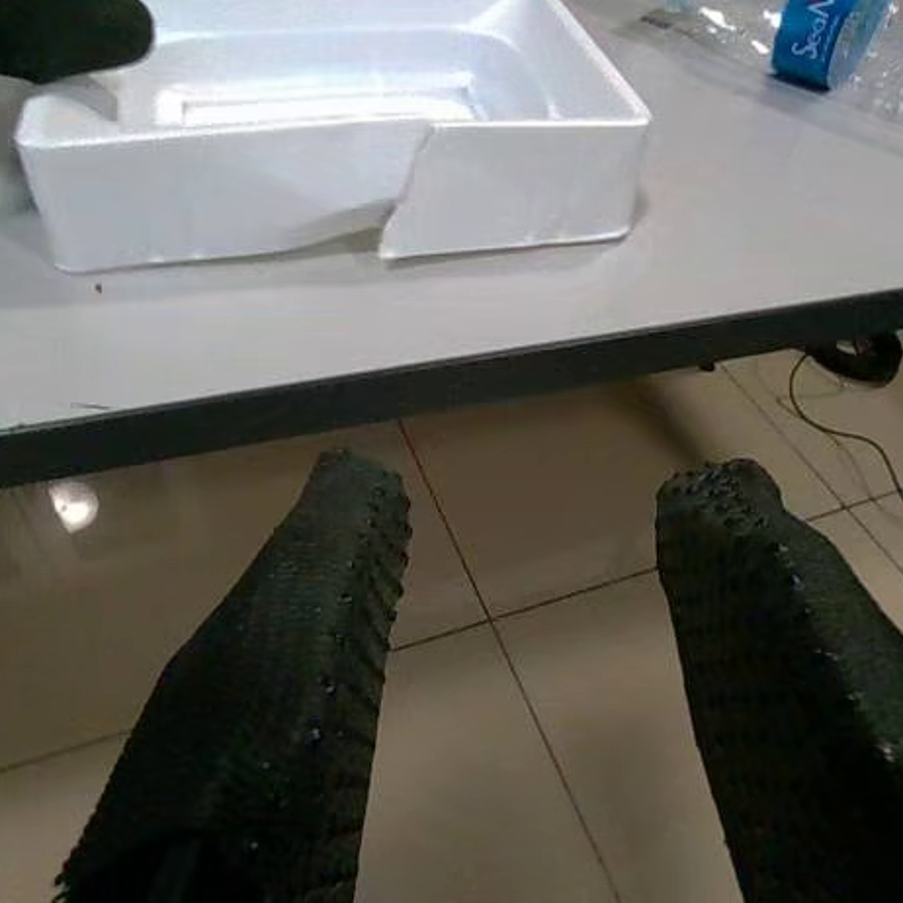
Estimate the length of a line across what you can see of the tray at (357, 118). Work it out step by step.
Actual size ≈ 15.5 cm
Edge pixels: (14, 135), (646, 105)
Apparent size = sqrt((646 - 14)^2 + (135 - 105)^2) = 633 px
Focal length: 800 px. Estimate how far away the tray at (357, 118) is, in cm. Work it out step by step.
Depth = focal length * actual size / apparent size = 800 * 15.5 / 633 = 19.6 cm
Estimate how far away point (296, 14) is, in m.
0.255
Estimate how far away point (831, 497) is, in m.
1.100
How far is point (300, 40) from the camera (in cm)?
26.0
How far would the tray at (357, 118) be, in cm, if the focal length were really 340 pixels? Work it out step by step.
Depth = focal length * actual size / apparent size = 340 * 15.5 / 633 = 8.3 cm
